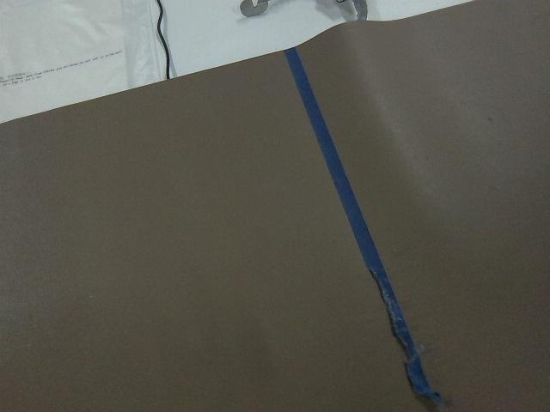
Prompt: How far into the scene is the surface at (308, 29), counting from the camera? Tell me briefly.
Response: 49.0 cm from the camera.

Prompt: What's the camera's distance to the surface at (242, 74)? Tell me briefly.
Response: It's 33.2 cm away.

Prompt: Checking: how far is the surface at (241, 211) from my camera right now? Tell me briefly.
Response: Close to 28.2 cm.

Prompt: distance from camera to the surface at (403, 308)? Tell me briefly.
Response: 24.5 cm.

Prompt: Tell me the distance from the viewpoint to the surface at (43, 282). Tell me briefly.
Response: About 27.2 cm from the camera.

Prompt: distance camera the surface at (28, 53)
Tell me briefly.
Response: Roughly 49.4 cm from the viewpoint.

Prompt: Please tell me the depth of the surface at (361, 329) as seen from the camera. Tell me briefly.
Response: The surface at (361, 329) sits about 24.2 cm away.

